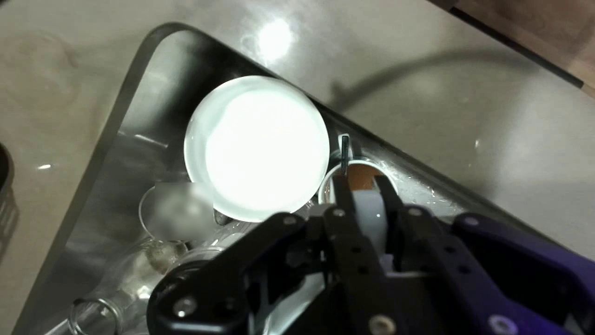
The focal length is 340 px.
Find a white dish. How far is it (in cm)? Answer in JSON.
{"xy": [257, 138], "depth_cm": 38.2}
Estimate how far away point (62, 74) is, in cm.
27.2
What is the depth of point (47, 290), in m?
0.32
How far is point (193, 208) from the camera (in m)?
0.42
